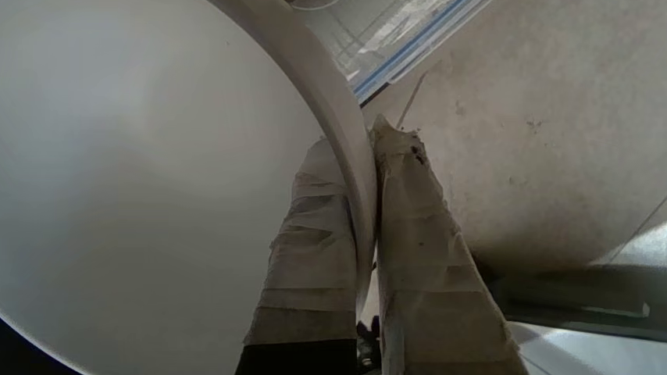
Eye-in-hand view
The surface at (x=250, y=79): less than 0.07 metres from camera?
No

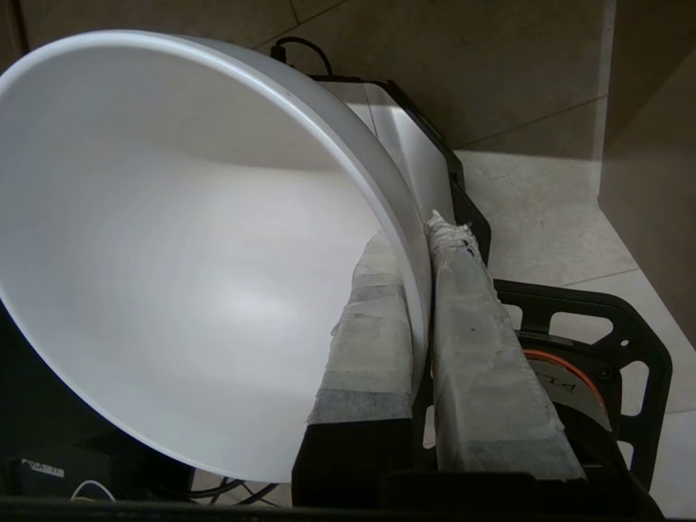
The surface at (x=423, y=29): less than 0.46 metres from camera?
No

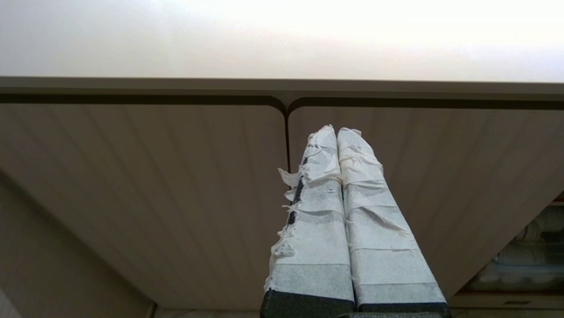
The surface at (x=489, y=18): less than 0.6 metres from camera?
Yes

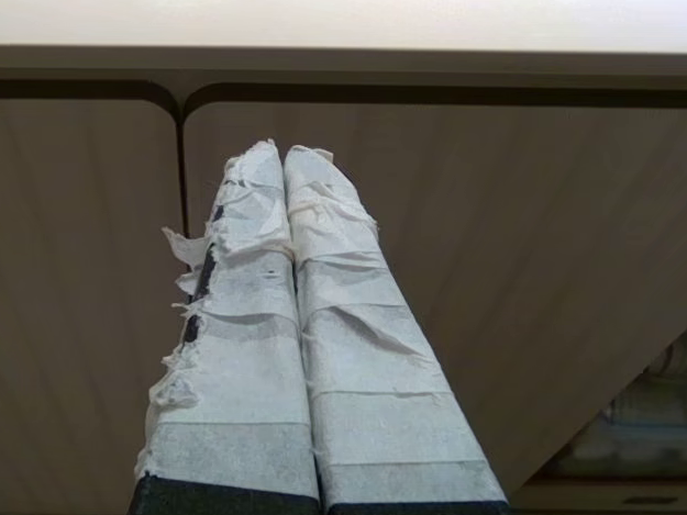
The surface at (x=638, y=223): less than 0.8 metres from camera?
Yes

